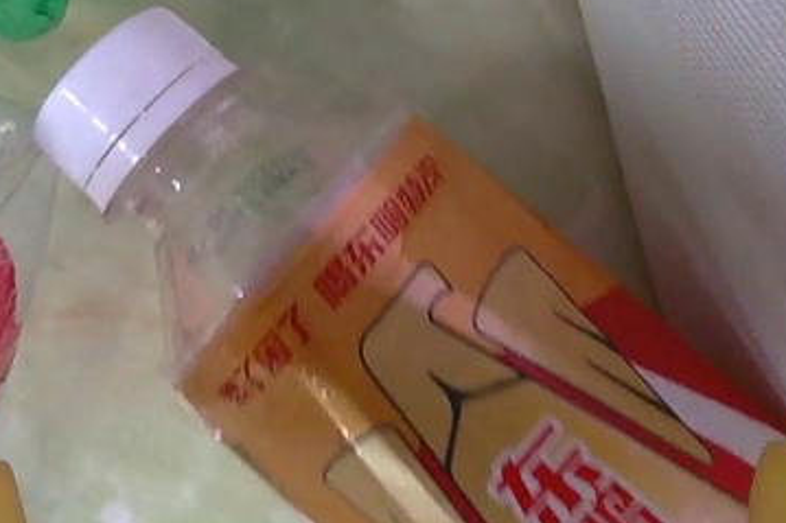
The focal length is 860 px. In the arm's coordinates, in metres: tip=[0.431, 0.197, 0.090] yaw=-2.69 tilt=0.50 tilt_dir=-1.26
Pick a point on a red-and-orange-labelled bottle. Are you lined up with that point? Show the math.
Red-and-orange-labelled bottle: pixel (474, 399)
Going straight down, the gripper lands at: (375, 451)
Error right in the picture: about 0.013 m
Error up in the picture: about 0.006 m
Picture right, in the arm's axes = (cos(yaw), sin(yaw)) = (cos(-2.69), sin(-2.69)) = (-0.900, -0.436)
Picture up, in the arm's axes = (-sin(yaw), cos(yaw)) = (0.436, -0.900)
Move = error right * picture right + error up * picture up = 0.013 * (-0.900, -0.436) + 0.006 * (0.436, -0.900) = (-0.009, -0.011) m
Target = tip + move = (0.431, 0.197) + (-0.009, -0.011) = (0.422, 0.186) m
Distance to move = sqrt((-0.009)^2 + (-0.011)^2) = 0.014 m
Lined up (within 0.02 m)? 0.014 < 0.02, so yes
